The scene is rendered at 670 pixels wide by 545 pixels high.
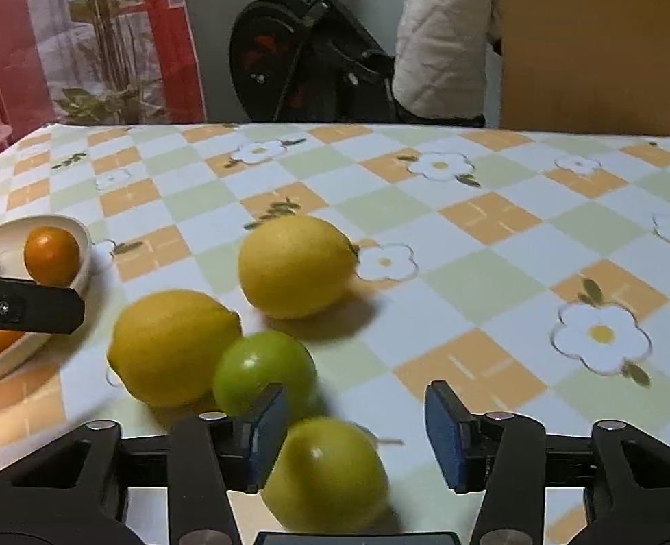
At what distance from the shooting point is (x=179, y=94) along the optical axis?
1211mm

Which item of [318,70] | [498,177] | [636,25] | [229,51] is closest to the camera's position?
[498,177]

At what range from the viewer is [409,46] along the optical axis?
31.25 inches

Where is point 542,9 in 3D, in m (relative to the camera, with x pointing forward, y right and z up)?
(0.510, 0.241, 0.312)

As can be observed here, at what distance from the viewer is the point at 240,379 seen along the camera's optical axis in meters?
0.210

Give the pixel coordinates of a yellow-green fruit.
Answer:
(327, 475)

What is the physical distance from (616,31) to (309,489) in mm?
554

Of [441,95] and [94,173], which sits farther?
[441,95]

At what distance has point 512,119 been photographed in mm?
625

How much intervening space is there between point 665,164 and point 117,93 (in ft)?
3.731

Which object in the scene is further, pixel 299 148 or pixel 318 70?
pixel 318 70

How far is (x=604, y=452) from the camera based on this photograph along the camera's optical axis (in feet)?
0.251

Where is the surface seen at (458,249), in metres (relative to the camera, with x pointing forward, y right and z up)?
(0.326, 0.080, 0.015)

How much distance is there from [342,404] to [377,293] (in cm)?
8.3

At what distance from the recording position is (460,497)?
0.631 ft

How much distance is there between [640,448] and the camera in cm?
7.6

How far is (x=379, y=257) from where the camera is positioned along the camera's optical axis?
33.1 cm

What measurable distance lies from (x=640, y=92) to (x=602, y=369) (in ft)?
1.346
